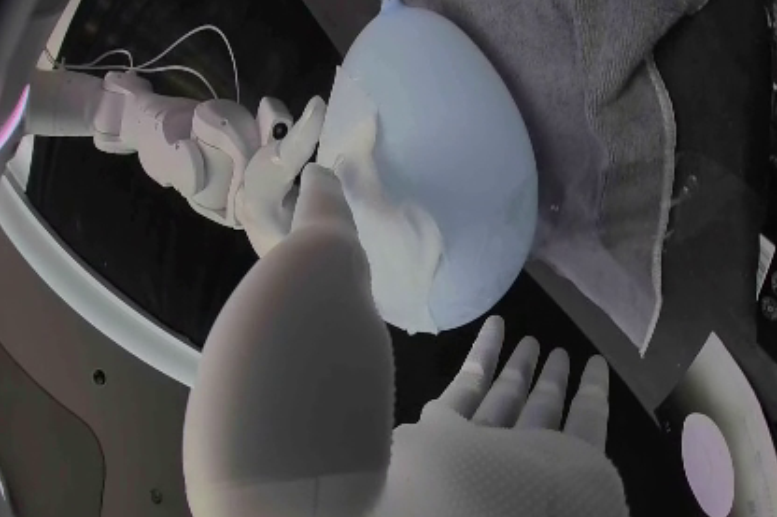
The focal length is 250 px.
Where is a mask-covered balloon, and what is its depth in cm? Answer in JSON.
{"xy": [436, 189], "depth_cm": 12.0}
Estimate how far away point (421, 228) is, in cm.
12.5
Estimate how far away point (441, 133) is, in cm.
11.3
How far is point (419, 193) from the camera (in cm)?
12.2
